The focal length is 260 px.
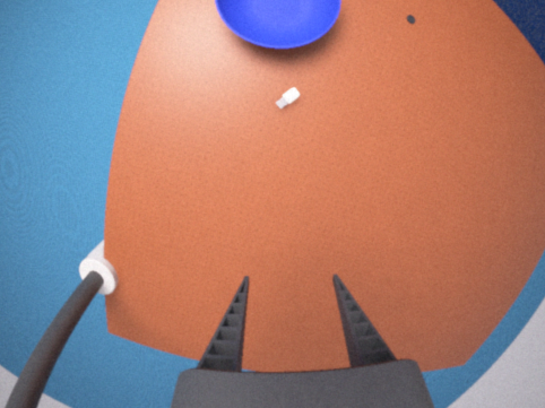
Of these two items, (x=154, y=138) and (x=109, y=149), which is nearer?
(x=154, y=138)

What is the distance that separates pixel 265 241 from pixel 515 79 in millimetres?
698

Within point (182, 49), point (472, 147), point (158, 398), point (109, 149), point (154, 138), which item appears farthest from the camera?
point (158, 398)

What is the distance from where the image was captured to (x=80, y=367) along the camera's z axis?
1645 millimetres

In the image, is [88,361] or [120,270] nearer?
[120,270]

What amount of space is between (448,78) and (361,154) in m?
0.244

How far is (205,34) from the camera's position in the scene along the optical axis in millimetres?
326

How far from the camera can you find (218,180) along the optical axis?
1.336 ft

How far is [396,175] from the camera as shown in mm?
428

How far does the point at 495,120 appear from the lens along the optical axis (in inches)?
15.78

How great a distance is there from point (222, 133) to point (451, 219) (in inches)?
19.77

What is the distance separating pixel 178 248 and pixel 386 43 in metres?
0.512

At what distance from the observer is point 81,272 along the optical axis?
426 mm

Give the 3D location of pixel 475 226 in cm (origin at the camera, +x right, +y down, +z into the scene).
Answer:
(49.2, 5.4, 48.9)

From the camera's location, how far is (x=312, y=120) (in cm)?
38.6

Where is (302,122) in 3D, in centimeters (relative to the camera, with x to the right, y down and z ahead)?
(4.6, -12.7, 38.6)

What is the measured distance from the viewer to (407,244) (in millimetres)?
482

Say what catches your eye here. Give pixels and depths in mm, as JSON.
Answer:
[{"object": "plug", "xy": [287, 97], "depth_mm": 360}, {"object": "bowl", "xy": [278, 14], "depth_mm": 319}]
